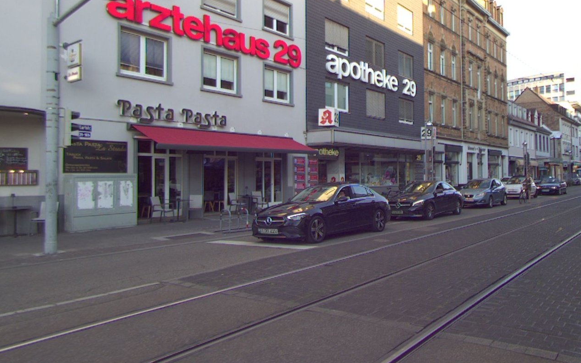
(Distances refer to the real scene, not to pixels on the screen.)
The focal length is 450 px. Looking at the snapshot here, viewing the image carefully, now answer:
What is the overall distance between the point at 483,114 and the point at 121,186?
119ft

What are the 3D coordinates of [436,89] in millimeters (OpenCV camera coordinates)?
(11355, -6854, 34035)

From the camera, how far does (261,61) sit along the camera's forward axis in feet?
66.4

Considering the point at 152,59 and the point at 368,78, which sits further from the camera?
the point at 368,78

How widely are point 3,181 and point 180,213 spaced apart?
552cm

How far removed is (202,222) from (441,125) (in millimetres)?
25154

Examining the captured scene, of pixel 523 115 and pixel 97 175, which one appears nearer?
pixel 97 175

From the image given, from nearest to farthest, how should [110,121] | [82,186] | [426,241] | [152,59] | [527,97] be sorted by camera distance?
[426,241] < [82,186] < [110,121] < [152,59] < [527,97]

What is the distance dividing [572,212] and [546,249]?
797 centimetres

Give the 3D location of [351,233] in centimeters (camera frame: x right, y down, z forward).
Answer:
(160, 128, 1165)

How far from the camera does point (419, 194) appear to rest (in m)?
16.2

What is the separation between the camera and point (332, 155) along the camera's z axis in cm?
2445

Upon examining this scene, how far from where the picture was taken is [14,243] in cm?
1142

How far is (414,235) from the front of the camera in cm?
1028

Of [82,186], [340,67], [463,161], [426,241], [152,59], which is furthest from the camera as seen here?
[463,161]

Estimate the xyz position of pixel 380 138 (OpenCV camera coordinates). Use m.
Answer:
(5.05, -2.31, 24.77)

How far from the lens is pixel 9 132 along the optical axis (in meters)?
13.3

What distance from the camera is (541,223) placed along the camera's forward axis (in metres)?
12.1

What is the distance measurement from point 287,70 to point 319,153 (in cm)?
441

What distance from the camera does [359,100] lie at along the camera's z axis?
25.7 meters

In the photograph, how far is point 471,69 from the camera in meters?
39.5

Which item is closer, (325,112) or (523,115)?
(325,112)

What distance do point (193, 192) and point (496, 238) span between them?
36.4ft
